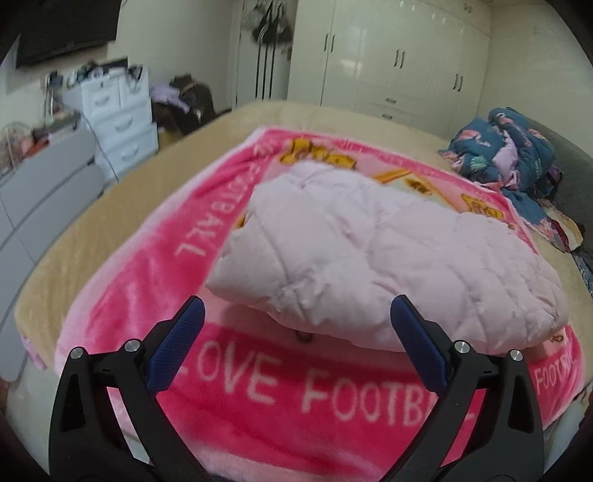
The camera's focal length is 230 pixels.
- depth excess of the bed at pixel (111,223) over the pink bear-print blanket at pixel (259,389) (cm): 16
- 3D dist the pink bear-print blanket at pixel (259,389) to the bed at pixel (111,223) (cm): 40
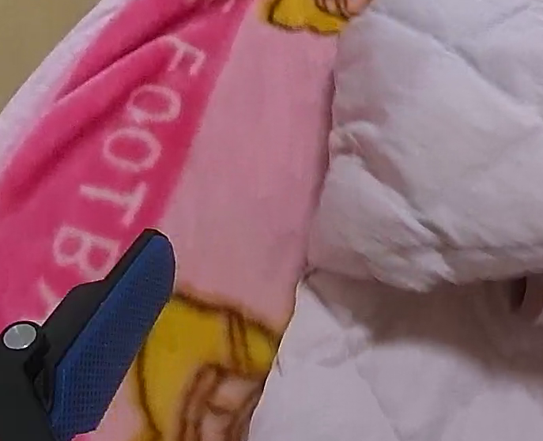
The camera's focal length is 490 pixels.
- depth excess of the pink cartoon blanket at pixel (148,105) over the spot at (126,405) (cm): 9
- 3D dist the spot at (31,89) to the pink cartoon blanket at pixel (148,105) (cm): 10
